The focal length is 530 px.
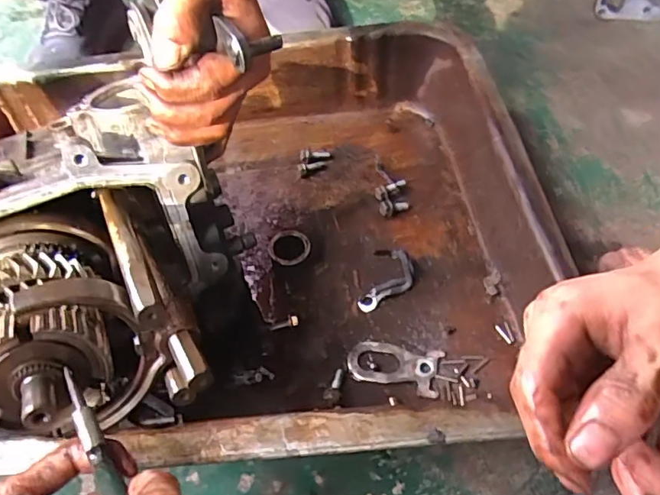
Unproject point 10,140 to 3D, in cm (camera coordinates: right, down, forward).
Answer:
(-26.4, -8.8, 42.0)

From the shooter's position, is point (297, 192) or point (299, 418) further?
point (297, 192)

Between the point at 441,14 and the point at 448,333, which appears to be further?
the point at 441,14

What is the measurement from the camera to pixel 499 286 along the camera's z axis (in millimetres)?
474

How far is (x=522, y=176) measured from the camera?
0.43 m

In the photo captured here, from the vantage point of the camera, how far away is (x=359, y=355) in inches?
17.61

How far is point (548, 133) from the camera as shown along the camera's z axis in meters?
0.65

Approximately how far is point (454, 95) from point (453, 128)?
0.109ft

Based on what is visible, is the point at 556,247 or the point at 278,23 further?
the point at 278,23

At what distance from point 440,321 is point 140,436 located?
0.26m

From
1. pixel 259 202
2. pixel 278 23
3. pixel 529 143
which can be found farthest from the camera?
pixel 278 23

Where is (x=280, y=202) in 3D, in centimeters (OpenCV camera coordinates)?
(-5.3, -4.8, 56.2)

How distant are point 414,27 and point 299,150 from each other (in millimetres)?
177

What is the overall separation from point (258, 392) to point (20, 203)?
233 millimetres

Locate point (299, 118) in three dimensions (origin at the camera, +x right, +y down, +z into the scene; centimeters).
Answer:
(-3.7, -15.3, 63.1)

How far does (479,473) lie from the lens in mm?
402

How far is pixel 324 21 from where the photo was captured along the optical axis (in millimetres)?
749

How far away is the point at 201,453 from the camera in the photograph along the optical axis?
1.002 ft

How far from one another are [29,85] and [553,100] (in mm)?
619

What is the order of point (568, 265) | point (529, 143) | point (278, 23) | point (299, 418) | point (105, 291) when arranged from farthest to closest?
point (278, 23) → point (529, 143) → point (568, 265) → point (299, 418) → point (105, 291)

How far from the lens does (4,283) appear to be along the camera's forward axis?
29.9cm

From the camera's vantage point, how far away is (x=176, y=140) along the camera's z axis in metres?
0.33

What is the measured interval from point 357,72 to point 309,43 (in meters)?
0.06
